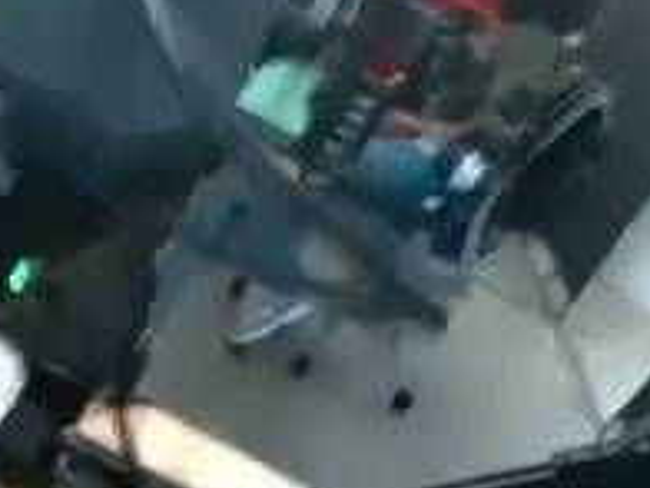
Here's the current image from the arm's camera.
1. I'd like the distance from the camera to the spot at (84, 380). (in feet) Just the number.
2.2
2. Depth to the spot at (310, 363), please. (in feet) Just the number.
10.5
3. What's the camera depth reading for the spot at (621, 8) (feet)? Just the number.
14.5
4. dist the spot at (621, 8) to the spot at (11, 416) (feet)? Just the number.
13.4
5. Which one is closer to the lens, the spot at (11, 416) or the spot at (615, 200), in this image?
spot at (11, 416)
